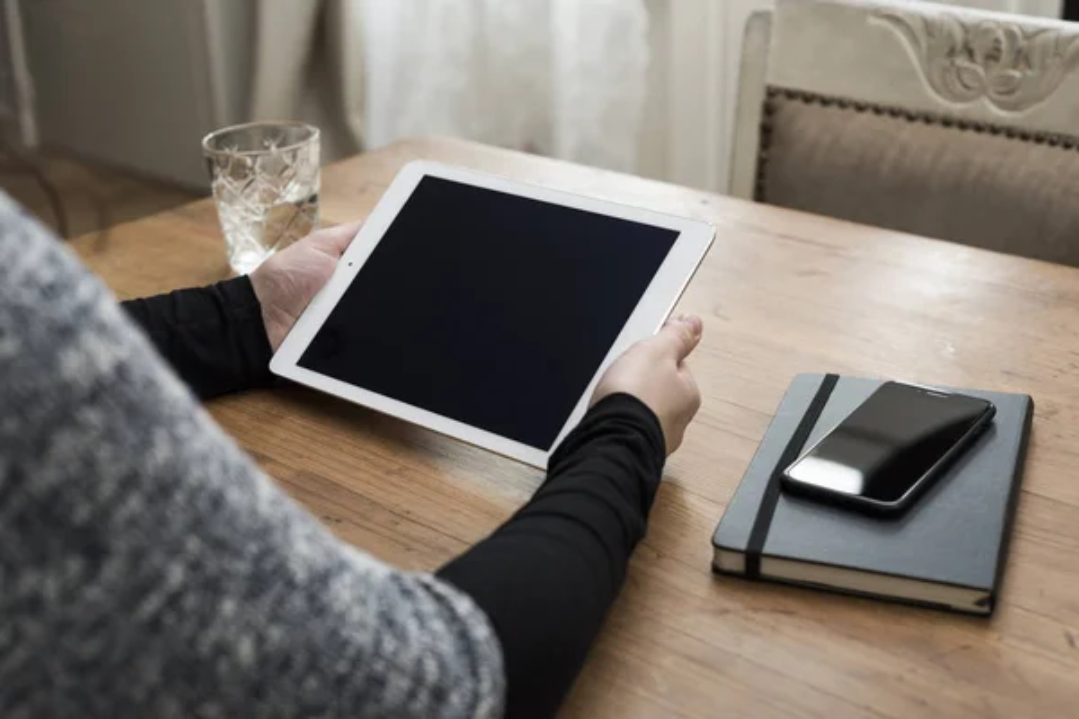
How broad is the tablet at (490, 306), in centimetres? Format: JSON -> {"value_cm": 17.4}
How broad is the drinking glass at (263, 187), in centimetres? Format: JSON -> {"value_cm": 7.4}
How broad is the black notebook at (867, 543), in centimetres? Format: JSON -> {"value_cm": 14.9}
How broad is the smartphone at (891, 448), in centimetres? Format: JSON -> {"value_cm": 6.2}
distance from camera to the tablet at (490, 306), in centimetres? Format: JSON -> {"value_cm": 109.4}
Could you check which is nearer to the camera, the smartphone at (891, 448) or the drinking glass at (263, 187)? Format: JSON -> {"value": "smartphone"}
